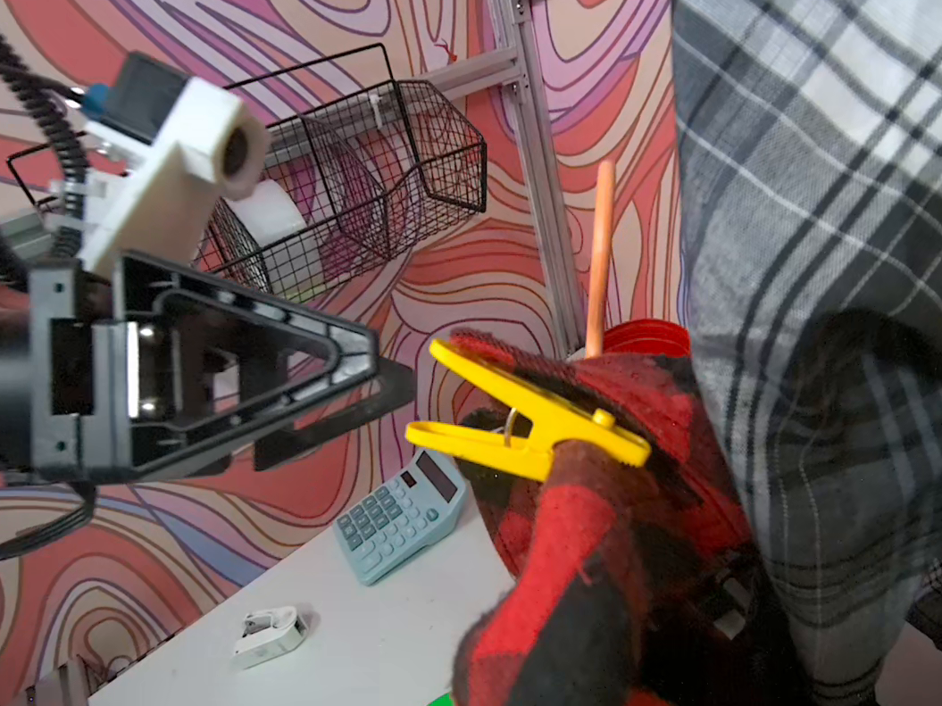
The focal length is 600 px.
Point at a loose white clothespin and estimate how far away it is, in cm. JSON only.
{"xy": [269, 634], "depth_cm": 56.6}
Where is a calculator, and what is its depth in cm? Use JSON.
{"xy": [398, 513], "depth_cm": 66.7}
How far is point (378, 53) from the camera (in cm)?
66.4
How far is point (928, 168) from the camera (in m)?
0.099
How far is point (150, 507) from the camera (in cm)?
64.2
